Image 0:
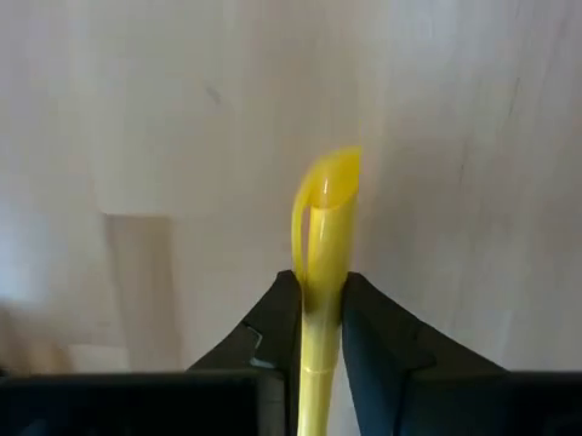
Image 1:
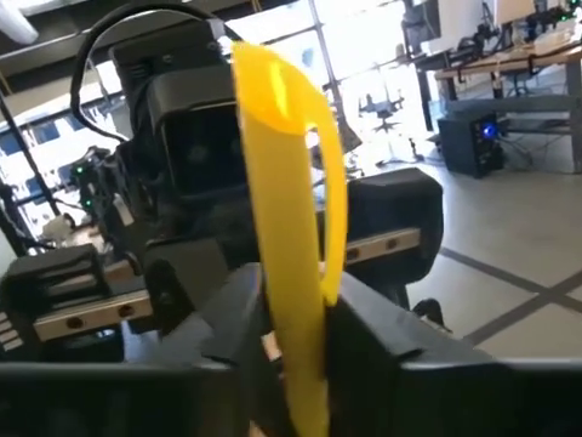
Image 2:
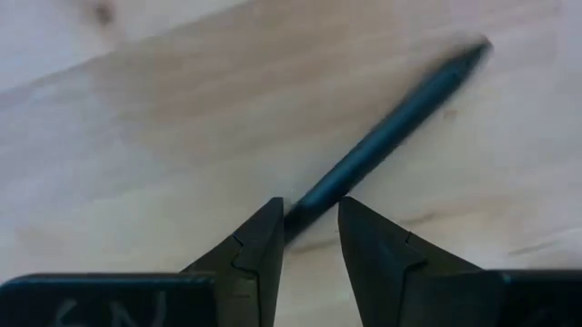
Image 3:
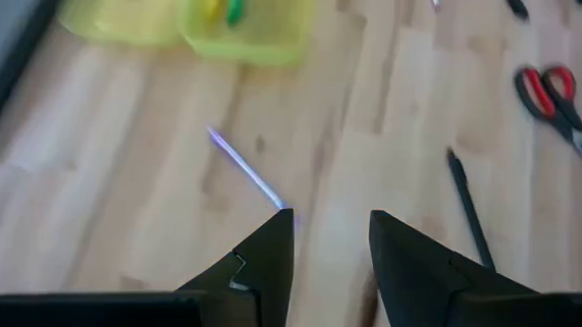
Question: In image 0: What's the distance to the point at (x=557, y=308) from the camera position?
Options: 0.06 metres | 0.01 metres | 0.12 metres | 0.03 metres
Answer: 0.12 metres

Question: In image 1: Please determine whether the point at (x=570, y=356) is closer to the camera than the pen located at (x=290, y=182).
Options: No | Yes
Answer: No

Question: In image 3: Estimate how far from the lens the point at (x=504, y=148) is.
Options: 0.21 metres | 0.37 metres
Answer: 0.37 metres

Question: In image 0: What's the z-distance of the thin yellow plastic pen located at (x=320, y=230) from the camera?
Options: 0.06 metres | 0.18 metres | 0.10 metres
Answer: 0.10 metres

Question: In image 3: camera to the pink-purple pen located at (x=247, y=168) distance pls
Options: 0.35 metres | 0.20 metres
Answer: 0.35 metres

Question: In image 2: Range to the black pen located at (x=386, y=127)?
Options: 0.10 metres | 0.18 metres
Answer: 0.10 metres

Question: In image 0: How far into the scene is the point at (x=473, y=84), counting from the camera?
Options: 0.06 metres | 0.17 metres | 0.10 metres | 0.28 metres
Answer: 0.10 metres

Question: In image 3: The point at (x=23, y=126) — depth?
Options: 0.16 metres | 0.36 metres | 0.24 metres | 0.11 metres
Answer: 0.36 metres

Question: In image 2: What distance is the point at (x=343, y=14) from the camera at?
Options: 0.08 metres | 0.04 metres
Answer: 0.08 metres

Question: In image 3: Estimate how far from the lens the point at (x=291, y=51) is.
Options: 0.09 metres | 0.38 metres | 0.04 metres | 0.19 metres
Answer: 0.38 metres

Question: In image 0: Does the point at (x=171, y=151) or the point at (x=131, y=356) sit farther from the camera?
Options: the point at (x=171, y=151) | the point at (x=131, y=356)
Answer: the point at (x=131, y=356)

